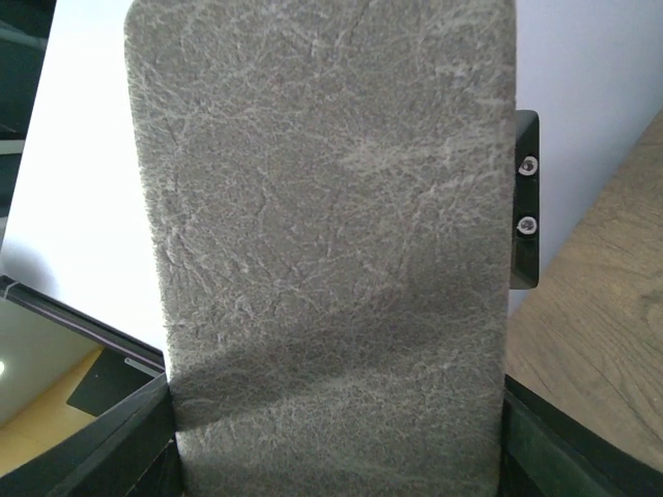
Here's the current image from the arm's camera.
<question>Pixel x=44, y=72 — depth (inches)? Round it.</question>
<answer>26 in.</answer>
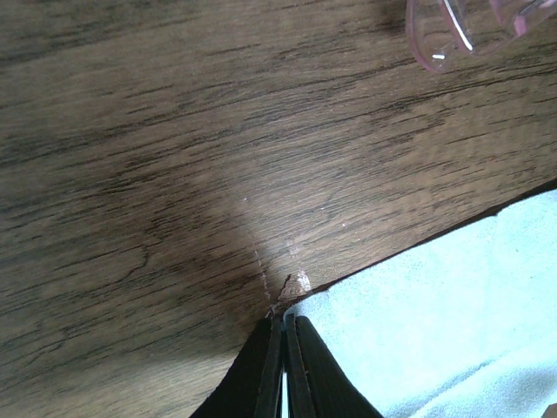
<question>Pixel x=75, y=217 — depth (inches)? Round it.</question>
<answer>3 in.</answer>
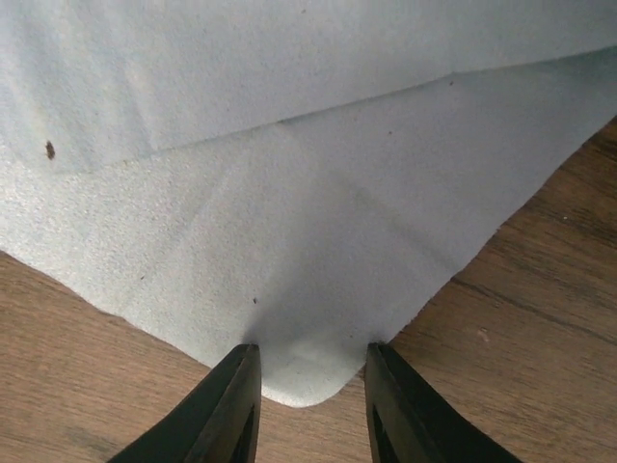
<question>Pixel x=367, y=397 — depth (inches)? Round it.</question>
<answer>4 in.</answer>
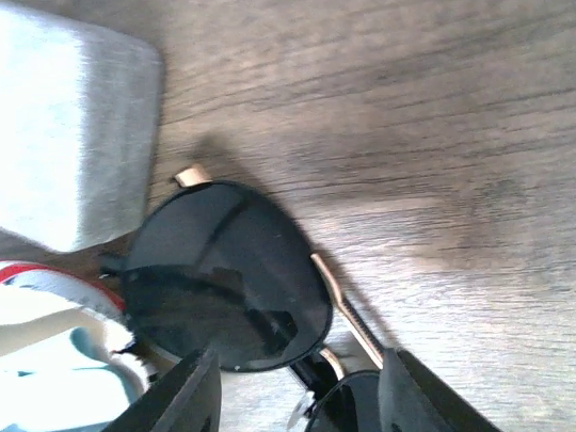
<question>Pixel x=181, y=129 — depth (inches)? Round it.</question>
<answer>5 in.</answer>
